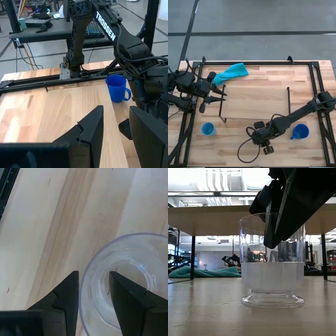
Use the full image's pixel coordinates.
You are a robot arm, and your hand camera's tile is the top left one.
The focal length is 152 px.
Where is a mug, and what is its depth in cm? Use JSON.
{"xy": [116, 87], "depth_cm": 60.1}
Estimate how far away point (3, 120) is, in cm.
60.1
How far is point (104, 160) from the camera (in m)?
0.311
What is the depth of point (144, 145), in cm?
7.7
